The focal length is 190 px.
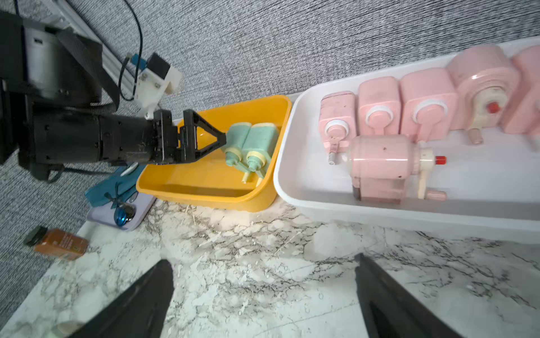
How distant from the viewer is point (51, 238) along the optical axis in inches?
17.53

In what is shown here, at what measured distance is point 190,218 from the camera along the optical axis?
16.21 inches

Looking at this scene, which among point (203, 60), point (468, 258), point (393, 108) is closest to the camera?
point (468, 258)

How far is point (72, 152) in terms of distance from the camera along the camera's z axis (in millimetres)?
196

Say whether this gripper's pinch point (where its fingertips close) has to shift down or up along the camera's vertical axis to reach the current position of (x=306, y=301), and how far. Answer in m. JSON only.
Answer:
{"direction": "down", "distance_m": 0.111}

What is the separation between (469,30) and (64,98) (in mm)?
639

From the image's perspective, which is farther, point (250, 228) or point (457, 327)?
point (250, 228)

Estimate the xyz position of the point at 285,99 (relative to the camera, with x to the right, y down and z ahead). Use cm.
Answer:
(4.6, -12.5, 39.3)

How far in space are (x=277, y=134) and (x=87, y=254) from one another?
0.57m

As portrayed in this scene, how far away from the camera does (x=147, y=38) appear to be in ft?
2.00

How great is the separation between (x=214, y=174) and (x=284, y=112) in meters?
0.22

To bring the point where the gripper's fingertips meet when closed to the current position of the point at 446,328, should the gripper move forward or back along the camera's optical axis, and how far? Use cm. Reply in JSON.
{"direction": "back", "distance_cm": 3.8}

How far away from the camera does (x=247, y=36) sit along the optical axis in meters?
0.51

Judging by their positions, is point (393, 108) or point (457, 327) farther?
point (393, 108)

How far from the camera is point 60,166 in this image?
20.0cm

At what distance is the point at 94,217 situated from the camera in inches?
22.65

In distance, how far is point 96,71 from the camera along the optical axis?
0.18 m

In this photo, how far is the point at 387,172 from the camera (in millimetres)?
213

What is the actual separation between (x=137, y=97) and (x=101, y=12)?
0.57m

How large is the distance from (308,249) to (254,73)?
489 millimetres

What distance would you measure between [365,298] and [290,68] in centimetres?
53.8

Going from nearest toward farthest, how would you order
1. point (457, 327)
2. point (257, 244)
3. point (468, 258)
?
point (457, 327) → point (468, 258) → point (257, 244)

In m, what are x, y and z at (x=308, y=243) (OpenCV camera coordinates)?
(0.068, 0.109, 0.278)

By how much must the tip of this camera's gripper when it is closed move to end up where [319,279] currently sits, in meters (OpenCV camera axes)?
(0.073, 0.090, 0.151)

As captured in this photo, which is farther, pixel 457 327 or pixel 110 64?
pixel 110 64

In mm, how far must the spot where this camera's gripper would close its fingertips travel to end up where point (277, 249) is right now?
211

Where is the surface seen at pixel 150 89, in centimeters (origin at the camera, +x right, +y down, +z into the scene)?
(-15.8, -9.7, 26.6)
